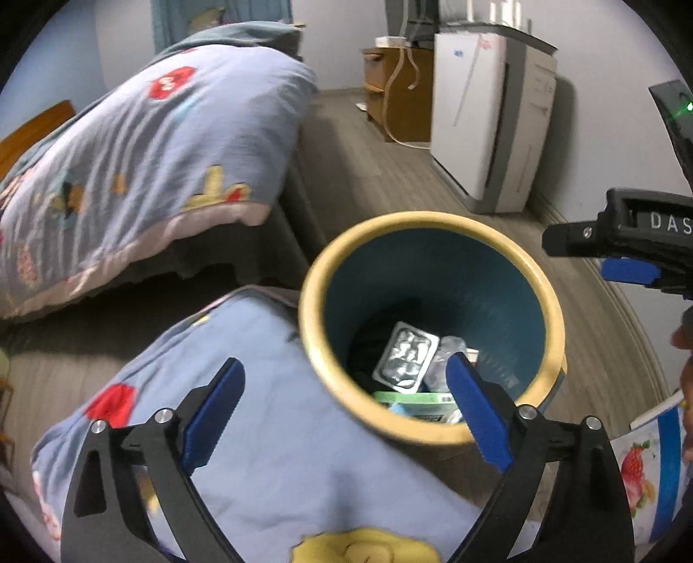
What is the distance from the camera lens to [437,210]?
77.2cm

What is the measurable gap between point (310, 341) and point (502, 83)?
0.730 meters

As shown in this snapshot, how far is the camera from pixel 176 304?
22.78 inches

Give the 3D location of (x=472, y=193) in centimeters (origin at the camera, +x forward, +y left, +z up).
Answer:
(72.6, -39.0, 28.7)

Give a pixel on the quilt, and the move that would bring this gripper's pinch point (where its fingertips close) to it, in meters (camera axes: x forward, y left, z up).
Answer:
(269, 433), offset (0.058, 0.063, -0.086)

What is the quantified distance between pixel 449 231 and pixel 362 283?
12.9 centimetres

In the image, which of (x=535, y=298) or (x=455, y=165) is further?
(x=455, y=165)

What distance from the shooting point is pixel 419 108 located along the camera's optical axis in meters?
1.015

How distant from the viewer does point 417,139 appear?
1.158 meters

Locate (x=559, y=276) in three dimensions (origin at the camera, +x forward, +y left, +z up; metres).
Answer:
(0.573, -0.598, 0.028)

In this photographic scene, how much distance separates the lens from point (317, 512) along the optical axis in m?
0.144

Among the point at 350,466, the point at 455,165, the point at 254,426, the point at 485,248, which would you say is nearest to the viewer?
the point at 350,466

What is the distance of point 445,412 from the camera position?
1.127 feet

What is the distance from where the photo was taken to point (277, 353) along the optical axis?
0.765 ft

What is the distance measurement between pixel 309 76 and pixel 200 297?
0.544 meters

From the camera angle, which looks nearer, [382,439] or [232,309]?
[382,439]

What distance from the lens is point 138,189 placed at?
263mm

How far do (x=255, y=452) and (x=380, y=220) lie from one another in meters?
0.274
